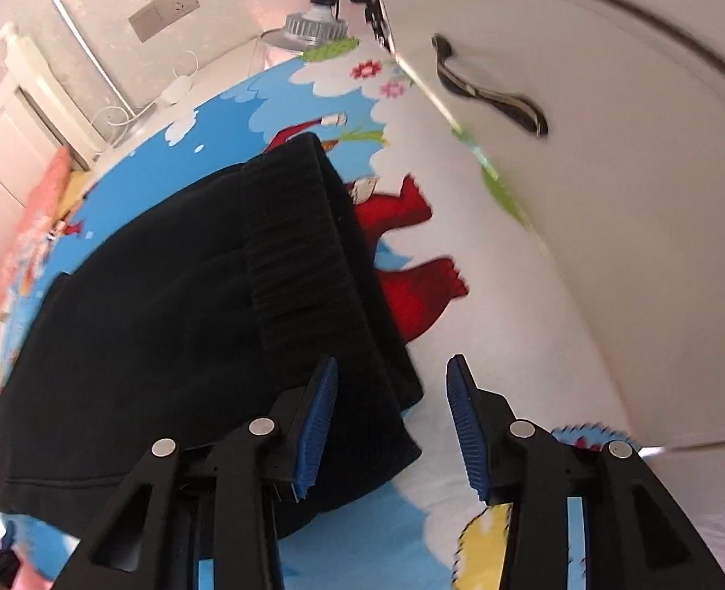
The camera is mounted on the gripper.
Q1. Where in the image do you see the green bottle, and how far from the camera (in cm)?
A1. not in the image

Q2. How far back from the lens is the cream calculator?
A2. no cream calculator in view

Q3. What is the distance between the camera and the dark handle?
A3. ~13.2 cm

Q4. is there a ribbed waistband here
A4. yes

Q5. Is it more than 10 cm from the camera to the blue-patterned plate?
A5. blue-patterned plate not visible

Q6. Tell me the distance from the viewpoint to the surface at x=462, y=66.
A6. ~16.5 cm

